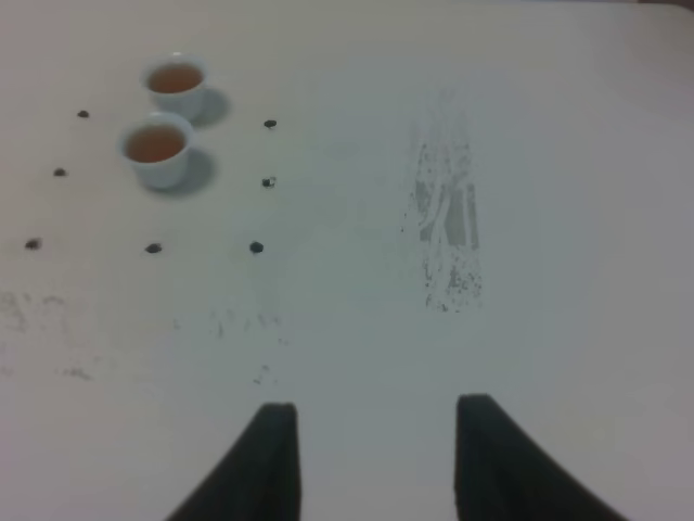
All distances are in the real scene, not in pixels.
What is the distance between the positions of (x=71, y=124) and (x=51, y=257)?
14.4 centimetres

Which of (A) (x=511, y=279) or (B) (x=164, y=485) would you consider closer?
(B) (x=164, y=485)

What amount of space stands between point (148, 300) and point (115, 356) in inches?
1.78

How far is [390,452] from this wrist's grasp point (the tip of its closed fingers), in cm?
27.5

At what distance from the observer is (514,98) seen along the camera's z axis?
58.3 centimetres

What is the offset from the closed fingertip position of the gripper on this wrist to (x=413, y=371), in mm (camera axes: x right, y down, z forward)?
(38, 39, 295)

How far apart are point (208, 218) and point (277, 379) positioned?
0.147 m

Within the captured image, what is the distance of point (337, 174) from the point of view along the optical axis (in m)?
0.524

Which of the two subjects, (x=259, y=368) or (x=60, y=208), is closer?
(x=259, y=368)

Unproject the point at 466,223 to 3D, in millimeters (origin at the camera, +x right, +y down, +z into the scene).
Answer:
(87, -29, 492)

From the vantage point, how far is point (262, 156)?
53.6 cm

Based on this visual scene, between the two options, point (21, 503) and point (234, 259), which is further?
point (234, 259)

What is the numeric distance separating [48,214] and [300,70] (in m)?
0.254

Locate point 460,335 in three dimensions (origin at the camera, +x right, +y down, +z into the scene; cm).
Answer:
(7.2, 4.8, 43.2)

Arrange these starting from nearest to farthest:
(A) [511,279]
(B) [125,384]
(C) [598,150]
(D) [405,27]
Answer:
(B) [125,384], (A) [511,279], (C) [598,150], (D) [405,27]

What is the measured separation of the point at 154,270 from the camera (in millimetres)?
463

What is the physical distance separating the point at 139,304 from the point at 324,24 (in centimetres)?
35.3

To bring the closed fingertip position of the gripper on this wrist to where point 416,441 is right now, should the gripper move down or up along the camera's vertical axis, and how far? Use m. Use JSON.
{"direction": "down", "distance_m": 0.075}

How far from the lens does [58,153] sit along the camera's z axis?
1.762ft

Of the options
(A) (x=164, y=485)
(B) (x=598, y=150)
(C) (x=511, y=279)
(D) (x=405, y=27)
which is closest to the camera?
(A) (x=164, y=485)

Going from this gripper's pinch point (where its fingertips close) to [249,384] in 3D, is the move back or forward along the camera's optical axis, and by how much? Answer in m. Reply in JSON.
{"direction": "forward", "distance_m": 0.288}

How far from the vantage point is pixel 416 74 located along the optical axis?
0.604m

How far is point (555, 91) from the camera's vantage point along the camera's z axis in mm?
588

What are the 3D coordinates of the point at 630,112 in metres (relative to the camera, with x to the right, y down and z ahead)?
(0.241, -0.128, 0.572)

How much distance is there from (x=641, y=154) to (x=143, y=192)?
0.397 meters

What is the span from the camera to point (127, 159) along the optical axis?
0.476 meters

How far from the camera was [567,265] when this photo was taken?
468 millimetres
